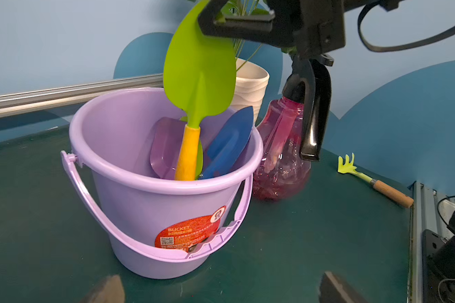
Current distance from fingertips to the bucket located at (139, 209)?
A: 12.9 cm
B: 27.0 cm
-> A
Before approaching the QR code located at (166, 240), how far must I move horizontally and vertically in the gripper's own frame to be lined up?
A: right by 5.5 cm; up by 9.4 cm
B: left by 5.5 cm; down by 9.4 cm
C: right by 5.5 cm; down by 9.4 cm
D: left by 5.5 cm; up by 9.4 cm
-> B
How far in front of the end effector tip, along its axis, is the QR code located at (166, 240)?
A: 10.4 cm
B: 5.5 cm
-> A
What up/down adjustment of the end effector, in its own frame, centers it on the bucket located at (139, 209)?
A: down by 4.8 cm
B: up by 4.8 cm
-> A
